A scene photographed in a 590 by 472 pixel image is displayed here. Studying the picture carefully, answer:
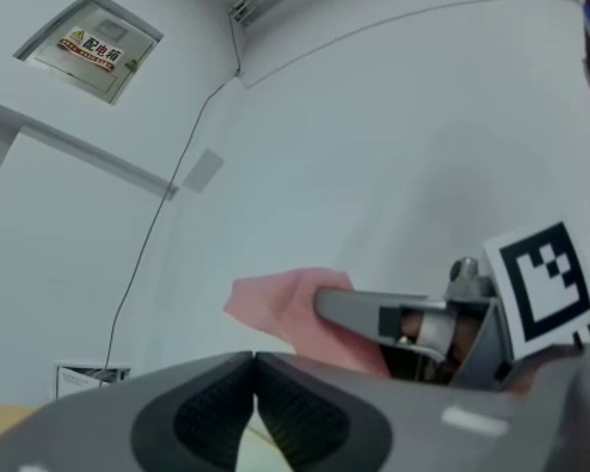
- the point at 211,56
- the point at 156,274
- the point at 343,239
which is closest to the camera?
the point at 343,239

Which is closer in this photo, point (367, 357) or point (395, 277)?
point (367, 357)

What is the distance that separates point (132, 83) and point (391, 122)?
97.6 cm

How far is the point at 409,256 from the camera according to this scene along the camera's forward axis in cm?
41.3

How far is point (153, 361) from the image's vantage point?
65.2cm

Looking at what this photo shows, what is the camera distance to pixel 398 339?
5.11 inches

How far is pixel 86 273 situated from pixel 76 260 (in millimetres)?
57

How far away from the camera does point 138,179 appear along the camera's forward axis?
68.7 centimetres

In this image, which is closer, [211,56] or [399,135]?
[399,135]

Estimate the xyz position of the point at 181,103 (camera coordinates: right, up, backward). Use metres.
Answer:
(-0.504, 0.644, -0.819)

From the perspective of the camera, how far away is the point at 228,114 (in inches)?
36.39

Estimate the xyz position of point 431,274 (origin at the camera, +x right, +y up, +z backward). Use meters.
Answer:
(0.262, -0.069, -0.381)

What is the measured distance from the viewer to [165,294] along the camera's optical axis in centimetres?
72.5

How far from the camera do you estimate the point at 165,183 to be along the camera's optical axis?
758mm

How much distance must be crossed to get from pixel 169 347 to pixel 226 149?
0.890 meters

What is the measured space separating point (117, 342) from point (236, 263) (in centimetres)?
57.4

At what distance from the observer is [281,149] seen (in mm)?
704

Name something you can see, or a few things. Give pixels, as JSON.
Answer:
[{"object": "framed panel sign", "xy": [96, 38]}]
